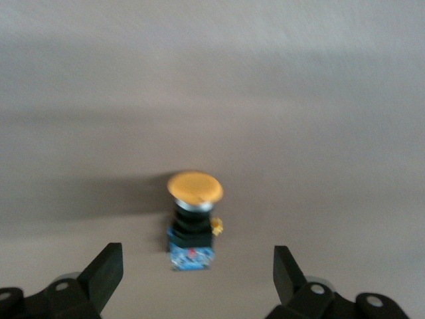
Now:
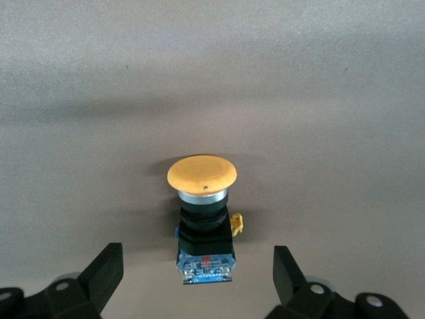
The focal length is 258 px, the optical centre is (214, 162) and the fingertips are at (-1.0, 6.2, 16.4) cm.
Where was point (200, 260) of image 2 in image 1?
[186, 252]
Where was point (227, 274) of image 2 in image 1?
[206, 263]
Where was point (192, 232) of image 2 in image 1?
[183, 230]
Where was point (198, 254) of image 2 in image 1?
[186, 247]
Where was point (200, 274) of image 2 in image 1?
[186, 263]
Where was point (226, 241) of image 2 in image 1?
[208, 238]
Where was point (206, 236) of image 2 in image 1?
[194, 234]
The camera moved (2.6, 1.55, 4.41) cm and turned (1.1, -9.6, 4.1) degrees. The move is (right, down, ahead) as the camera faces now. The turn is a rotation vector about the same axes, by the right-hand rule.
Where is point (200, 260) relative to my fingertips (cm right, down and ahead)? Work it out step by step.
Same point in image 1: (186, 252)
Lens distortion: small
With the camera's turn undone = (186, 252) rotated by (-1.1, 9.6, -4.1) degrees = (236, 258)
Parallax in x = 236 - 200 = 36 px
Pixels from centre = 236 - 214 = 22 px
Depth = (focal length * move right - pixels from centre * move ahead) / parallax = (258 * 2.6 - 22 * 4.41) / 36 = (670.8 - 97.02) / 36 = 573.78 / 36 = 15.9 cm
Right of the camera = (x - centre x) * depth / focal length = (200 - 214) * 15.9 / 258 = -0.9 cm
Down from the camera = (y - centre y) * depth / focal length = (260 - 162) * 15.9 / 258 = 6.0 cm
Offset = (right, down, depth) - fingertips = (-0.9, 6.0, 15.9) - (-1.0, 6.2, 16.4) = (0.1, -0.2, -0.5) cm
If I closed now, would that point be between the fingertips? yes
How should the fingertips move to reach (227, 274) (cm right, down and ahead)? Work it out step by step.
Same point in image 1: (206, 263)
Lens distortion: small
With the camera's turn undone = (206, 263) rotated by (-1.1, 9.6, -4.1) degrees = (257, 269)
Parallax in x = 257 - 227 = 30 px
Pixels from centre = 257 - 214 = 43 px
Depth = (focal length * move right - pixels from centre * move ahead) / parallax = (258 * 2.6 - 43 * 4.41) / 30 = (670.8 - 189.63) / 30 = 481.17 / 30 = 16.0 cm
Right of the camera = (x - centre x) * depth / focal length = (227 - 214) * 16.0 / 258 = 0.8 cm
Down from the camera = (y - centre y) * depth / focal length = (274 - 162) * 16.0 / 258 = 6.9 cm
Offset = (right, down, depth) - fingertips = (0.8, 6.9, 16.0) - (-1.0, 6.2, 16.4) = (1.8, 0.7, -0.4) cm
If I closed now, would that point be between the fingertips? yes
